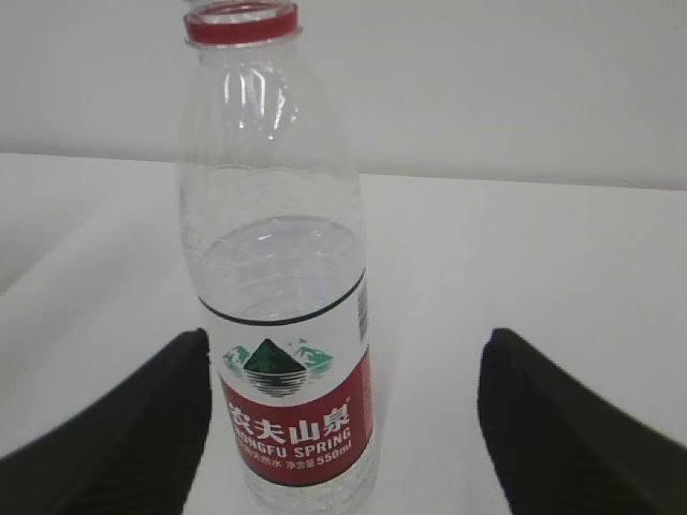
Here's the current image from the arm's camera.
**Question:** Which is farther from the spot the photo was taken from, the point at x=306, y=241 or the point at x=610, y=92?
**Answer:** the point at x=610, y=92

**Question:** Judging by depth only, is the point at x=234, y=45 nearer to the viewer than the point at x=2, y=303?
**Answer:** yes

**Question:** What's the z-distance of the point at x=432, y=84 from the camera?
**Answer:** ~0.460 meters

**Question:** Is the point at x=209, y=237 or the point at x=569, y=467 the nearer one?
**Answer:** the point at x=569, y=467

